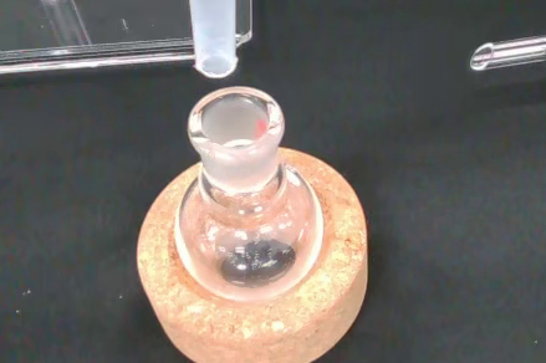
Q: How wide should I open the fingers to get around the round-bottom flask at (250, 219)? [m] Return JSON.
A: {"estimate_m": 0.043}
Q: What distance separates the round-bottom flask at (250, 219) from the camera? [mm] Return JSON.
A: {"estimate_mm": 235}
